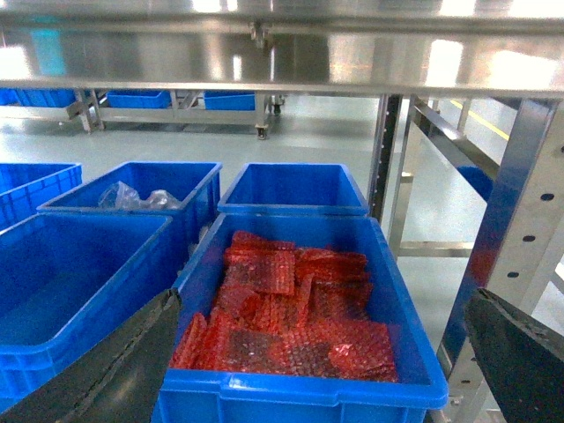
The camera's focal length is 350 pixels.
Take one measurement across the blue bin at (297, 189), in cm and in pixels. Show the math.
True size ≈ 35.0 cm
Endpoints: (228, 189), (359, 189)
Size in the image = 359 − 228 = 131 px
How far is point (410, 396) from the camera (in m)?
0.35
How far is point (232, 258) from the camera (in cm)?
73.4
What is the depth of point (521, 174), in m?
0.38
